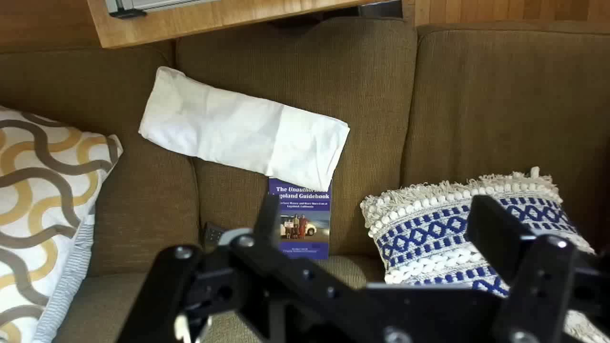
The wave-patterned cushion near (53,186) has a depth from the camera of 71.8 cm.
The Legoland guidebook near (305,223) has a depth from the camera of 89.5 cm.
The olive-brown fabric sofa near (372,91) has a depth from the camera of 78.6 cm.
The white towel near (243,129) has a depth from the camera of 81.1 cm.
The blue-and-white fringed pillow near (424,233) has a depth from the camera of 76.1 cm.
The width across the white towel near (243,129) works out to 17.9 cm.
